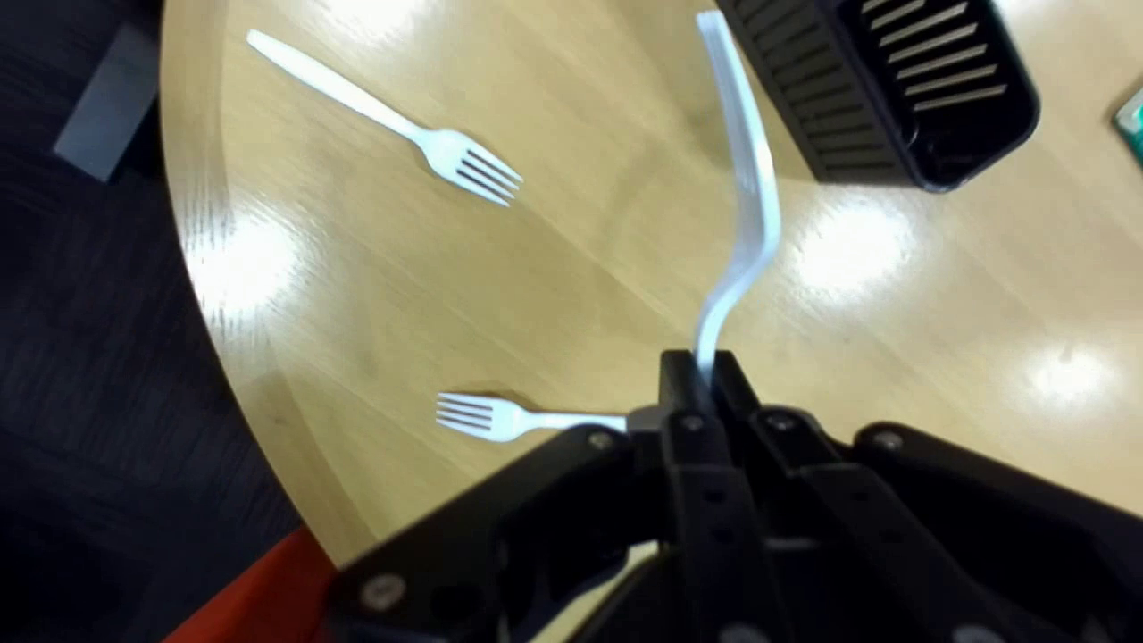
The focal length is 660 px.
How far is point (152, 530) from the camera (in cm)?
96.7
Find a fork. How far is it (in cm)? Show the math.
Pixel: (462, 162)
Edges: (248, 33), (514, 192)
Apparent size = √((514 - 248)² + (192 - 33)²) = 310 px
Physical size ≈ 16.2 cm
Depth = focal length · physical size / apparent size = 660 · 16.2 / 310 = 34.5 cm
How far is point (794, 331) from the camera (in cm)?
41.7
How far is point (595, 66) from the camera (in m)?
0.374
